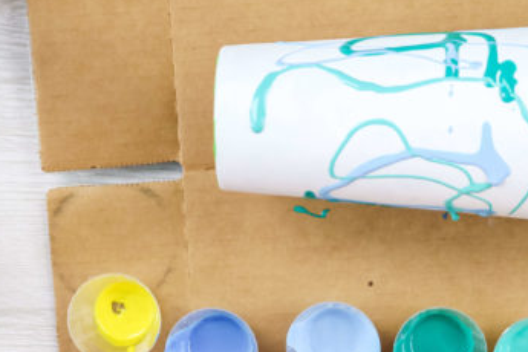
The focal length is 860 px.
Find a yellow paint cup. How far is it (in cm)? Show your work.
Pixel: (114, 319)
Edge pixels: (72, 299), (155, 340)
Apparent span = sqrt((155 - 72)^2 + (340 - 299)^2) = 93 px
Physical span: about 4.7 cm
Depth = focal length * physical span / apparent span = 860 * 4.7 / 93 = 43.5 cm
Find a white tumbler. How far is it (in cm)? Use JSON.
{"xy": [413, 120], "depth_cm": 37.1}
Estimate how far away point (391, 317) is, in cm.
43.8
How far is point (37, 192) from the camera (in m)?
0.448
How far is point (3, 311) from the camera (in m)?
0.450
